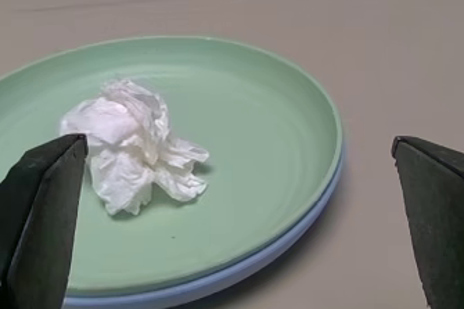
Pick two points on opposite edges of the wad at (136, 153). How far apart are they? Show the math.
Real size ≈ 4.9 cm
Edges: (96, 97), (163, 190)
Apparent size = sqrt((163 - 96)^2 + (190 - 97)^2) = 115 px
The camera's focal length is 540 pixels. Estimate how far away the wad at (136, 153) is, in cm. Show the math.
Depth = focal length * real size / apparent size = 540 * 4.9 / 115 = 23.0 cm
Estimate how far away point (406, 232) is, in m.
0.217
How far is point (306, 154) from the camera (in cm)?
23.8
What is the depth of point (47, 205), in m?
0.095
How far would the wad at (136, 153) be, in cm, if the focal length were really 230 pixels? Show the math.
Depth = focal length * real size / apparent size = 230 * 4.9 / 115 = 9.8 cm
